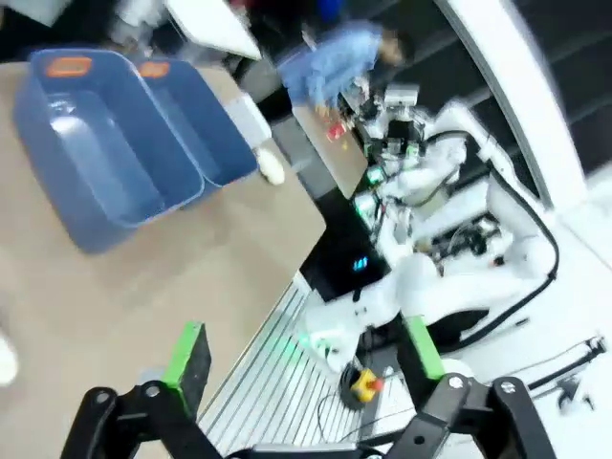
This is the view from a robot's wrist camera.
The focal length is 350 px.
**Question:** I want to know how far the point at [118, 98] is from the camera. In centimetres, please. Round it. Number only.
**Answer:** 48

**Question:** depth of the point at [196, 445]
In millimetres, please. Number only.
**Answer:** 76

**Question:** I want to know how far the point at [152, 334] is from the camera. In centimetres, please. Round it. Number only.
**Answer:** 41

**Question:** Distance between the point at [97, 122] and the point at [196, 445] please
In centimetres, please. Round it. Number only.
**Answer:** 55

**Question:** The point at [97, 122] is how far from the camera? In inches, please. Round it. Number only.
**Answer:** 18

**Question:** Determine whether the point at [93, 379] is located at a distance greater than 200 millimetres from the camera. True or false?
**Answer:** true

